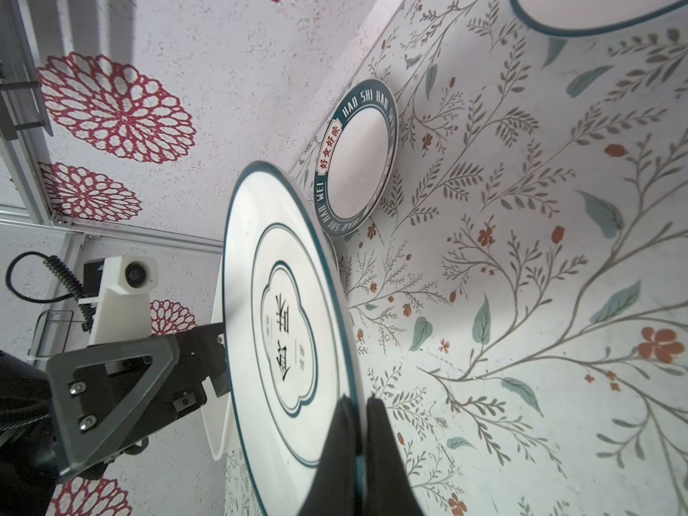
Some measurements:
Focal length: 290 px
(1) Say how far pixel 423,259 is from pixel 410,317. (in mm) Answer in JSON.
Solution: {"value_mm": 51}
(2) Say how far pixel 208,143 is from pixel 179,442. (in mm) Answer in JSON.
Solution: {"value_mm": 644}
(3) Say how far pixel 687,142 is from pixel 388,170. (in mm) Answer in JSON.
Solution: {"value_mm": 204}
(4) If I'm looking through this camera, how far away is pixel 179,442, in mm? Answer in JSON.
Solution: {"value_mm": 717}
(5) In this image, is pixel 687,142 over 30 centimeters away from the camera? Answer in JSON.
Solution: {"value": false}
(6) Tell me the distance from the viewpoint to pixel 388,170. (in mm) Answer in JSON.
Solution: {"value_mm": 289}
